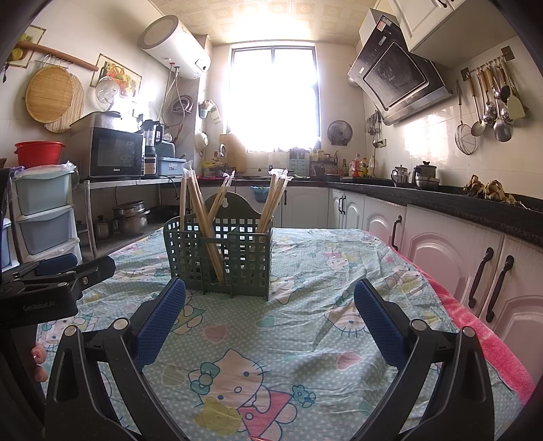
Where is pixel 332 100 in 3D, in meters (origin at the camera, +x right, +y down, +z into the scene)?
(0.732, -1.437, 2.069)

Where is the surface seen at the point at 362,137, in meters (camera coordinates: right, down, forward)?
(1.057, -0.978, 2.073)

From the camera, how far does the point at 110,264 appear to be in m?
0.132

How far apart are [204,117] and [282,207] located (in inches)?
55.01

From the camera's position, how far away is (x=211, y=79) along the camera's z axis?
83.01 inches

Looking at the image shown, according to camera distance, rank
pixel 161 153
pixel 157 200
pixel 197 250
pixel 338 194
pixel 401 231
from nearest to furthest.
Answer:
pixel 197 250 < pixel 401 231 < pixel 338 194 < pixel 161 153 < pixel 157 200

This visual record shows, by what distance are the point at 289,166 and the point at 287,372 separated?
86.80 inches

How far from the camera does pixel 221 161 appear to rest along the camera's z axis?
211.6 centimetres

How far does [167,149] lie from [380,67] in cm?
187.1

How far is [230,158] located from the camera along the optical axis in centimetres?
223.7

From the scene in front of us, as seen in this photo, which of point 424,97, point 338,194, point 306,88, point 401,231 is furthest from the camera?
point 306,88

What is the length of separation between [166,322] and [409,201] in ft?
2.125

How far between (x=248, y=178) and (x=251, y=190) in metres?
0.456

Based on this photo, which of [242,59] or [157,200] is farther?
[242,59]

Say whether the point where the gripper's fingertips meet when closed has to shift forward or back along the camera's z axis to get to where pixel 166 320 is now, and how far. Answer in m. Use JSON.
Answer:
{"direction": "back", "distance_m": 0.048}

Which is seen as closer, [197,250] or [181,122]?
[197,250]

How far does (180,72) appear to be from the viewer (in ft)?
5.180

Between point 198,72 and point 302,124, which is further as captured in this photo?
point 302,124

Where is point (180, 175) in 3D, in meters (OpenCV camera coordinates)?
(-0.800, -0.427, 1.705)

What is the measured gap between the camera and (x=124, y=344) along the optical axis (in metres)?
0.050

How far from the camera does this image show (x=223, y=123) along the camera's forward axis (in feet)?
7.290

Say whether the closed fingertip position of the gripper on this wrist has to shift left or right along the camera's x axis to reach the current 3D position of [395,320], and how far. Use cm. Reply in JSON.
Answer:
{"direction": "right", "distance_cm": 5.0}

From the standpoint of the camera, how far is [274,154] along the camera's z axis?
7.400 ft

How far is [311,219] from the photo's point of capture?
179.5cm

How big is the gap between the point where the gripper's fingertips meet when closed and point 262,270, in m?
0.180

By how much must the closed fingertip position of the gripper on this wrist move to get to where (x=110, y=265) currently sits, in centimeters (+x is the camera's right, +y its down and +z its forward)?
(-13.1, -0.2, 0.2)

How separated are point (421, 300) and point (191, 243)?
0.386 meters
